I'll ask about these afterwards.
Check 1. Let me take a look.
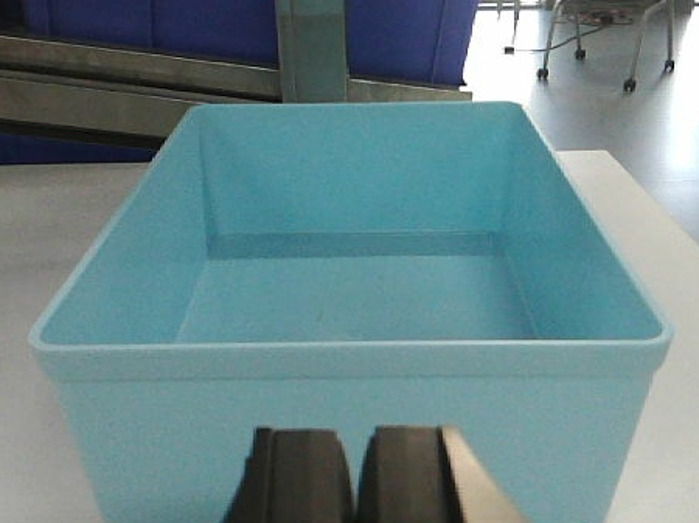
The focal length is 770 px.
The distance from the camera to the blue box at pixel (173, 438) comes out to 12.1 inches.
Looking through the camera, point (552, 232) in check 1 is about 17.6 inches away.
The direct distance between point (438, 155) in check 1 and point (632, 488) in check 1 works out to 11.4 inches.
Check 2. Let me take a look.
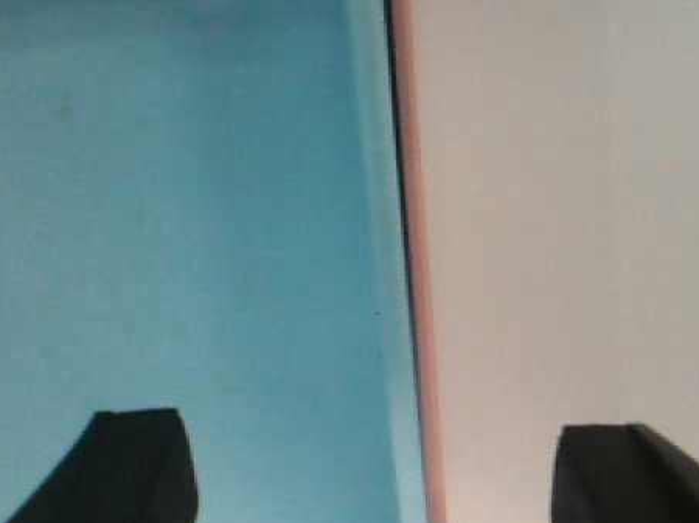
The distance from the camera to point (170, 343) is 10.5 inches.
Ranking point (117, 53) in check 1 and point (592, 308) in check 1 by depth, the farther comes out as point (117, 53) in check 1.
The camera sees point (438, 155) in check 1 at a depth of 22.4 inches.
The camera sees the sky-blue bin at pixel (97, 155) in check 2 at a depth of 10.4 inches.
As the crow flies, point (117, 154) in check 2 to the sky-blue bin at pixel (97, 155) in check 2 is 0.3 inches.
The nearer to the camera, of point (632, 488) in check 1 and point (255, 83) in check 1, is point (632, 488) in check 1.
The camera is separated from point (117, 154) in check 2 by 10.3 inches.
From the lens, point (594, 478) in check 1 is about 12.6 inches away.
